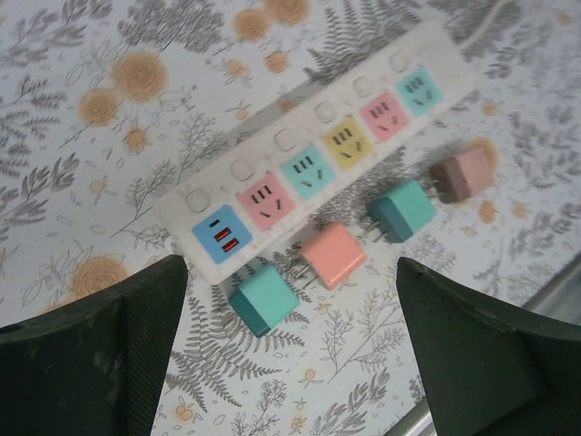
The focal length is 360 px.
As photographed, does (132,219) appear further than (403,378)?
No

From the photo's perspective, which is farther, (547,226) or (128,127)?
(547,226)

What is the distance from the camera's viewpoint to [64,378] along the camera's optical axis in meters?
0.07

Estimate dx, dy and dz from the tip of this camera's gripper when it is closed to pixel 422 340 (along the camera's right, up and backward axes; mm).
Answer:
(44, -22, 31)

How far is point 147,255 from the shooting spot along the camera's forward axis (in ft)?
0.94

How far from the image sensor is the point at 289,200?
0.28 meters

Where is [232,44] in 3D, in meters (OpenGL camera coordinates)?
(-0.048, 0.152, -0.310)

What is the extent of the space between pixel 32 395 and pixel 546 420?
0.09 m

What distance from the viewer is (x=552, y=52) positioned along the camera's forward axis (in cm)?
38.1

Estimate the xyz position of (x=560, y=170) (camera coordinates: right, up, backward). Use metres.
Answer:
(0.292, 0.052, -0.376)

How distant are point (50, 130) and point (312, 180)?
0.21 meters

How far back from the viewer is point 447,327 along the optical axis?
0.327ft

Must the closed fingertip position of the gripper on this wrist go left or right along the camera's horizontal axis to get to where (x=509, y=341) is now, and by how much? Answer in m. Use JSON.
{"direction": "right", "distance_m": 0.043}

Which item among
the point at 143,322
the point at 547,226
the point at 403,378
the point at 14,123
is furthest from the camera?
the point at 547,226

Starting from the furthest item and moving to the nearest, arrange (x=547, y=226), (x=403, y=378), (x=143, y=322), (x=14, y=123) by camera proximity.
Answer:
(x=547, y=226), (x=403, y=378), (x=14, y=123), (x=143, y=322)

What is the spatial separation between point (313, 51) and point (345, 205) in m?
0.14

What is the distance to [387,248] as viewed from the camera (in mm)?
330

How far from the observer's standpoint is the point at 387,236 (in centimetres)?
32.2

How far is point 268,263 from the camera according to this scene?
288 millimetres

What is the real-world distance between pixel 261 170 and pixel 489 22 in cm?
29.9

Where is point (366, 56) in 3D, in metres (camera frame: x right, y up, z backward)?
(0.075, 0.154, -0.336)

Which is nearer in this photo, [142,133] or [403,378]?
[142,133]

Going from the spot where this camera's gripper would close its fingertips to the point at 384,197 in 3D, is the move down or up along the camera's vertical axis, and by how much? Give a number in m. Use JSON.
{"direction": "up", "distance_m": 0.037}

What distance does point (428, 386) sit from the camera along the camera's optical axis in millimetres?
114

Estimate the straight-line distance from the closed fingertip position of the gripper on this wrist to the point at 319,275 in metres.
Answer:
0.14

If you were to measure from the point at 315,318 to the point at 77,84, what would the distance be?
0.907ft

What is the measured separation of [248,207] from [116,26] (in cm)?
18.7
